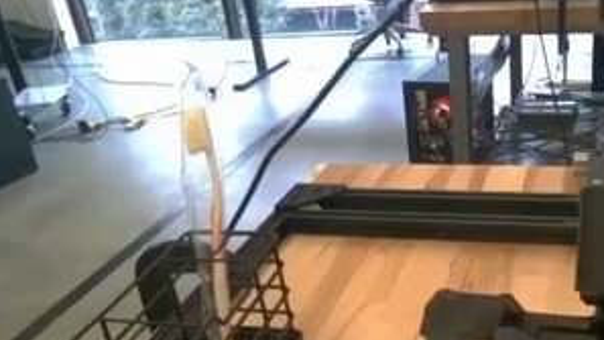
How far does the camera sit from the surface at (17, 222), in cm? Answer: I'd estimate 316.7 cm.
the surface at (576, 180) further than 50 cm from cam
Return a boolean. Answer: true
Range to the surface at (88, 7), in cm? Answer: 561.3 cm or so.
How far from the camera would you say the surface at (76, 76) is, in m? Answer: 5.065 m.
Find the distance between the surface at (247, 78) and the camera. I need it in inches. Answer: I'd say 187.2 in.
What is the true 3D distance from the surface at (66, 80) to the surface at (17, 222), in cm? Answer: About 206.9 cm.
